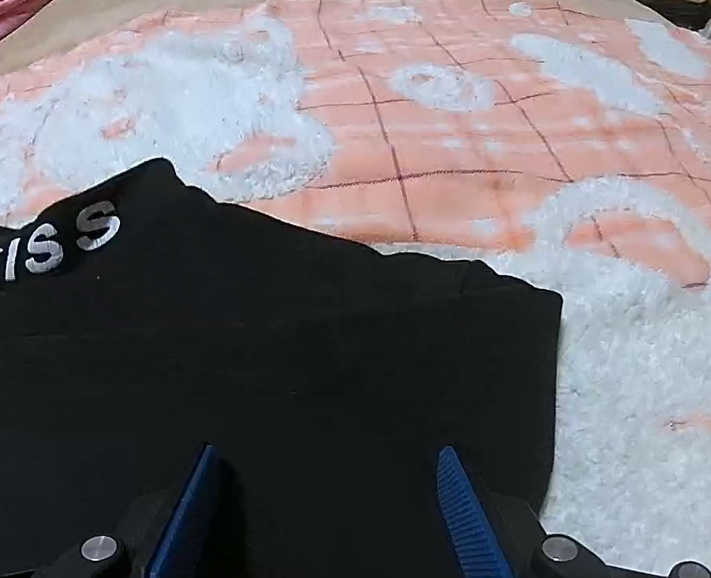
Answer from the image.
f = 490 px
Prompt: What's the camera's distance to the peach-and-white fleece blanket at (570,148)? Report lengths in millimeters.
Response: 218mm.

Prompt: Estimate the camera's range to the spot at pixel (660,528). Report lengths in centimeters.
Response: 9.9cm.

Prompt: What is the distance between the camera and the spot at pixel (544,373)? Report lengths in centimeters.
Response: 12.7cm or so.

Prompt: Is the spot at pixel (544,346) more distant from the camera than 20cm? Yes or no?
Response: No

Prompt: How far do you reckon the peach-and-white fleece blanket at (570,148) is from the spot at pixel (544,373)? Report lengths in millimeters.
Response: ~143mm

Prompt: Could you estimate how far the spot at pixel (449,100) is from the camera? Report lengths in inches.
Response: It's 9.9in away.

